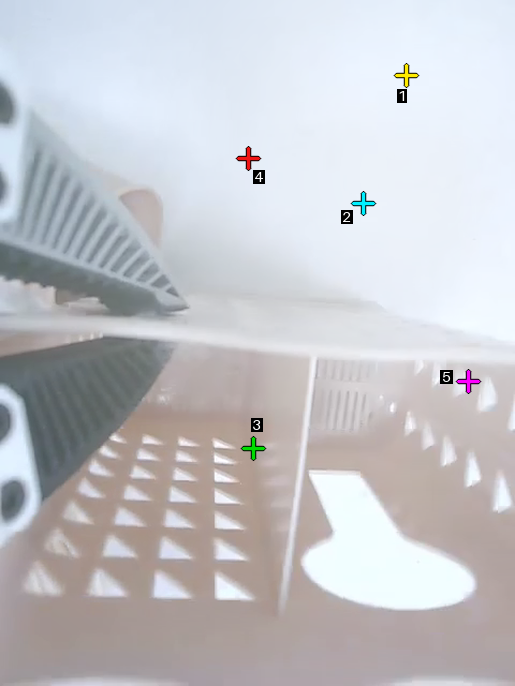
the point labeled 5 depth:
22 cm
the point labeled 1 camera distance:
28 cm
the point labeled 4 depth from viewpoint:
27 cm
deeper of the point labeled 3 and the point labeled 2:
the point labeled 2
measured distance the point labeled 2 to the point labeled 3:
15 cm
